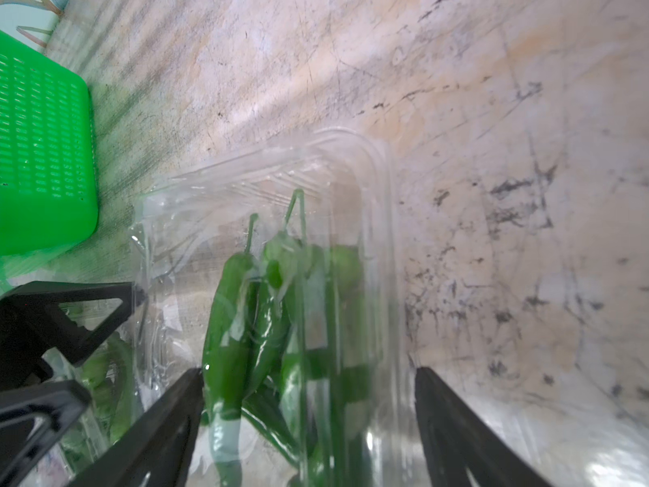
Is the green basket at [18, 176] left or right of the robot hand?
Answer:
left
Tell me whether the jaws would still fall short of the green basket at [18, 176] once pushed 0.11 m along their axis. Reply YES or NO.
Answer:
YES.
